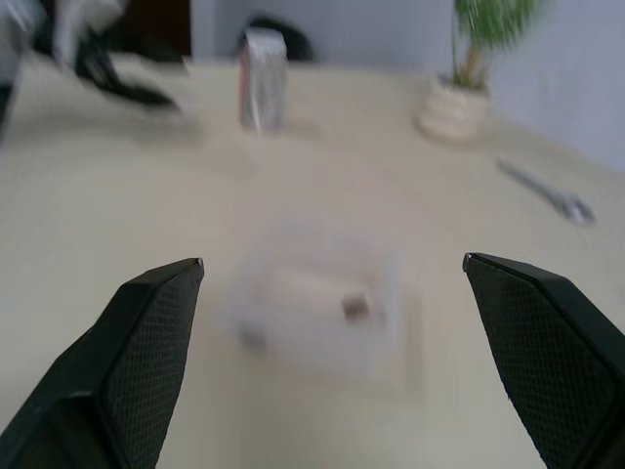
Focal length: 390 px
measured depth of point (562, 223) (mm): 455
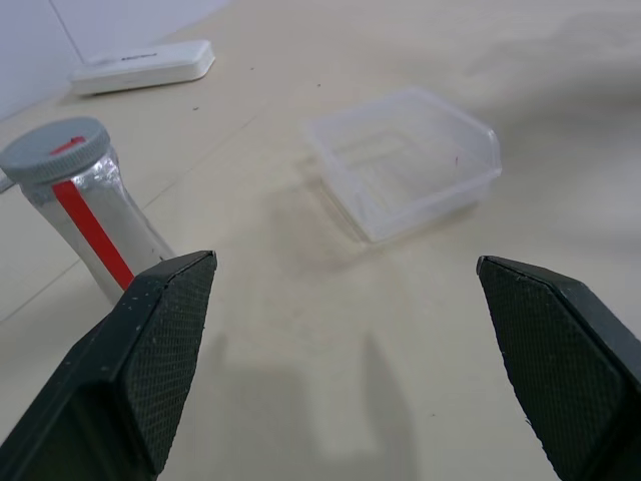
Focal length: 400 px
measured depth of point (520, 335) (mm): 82
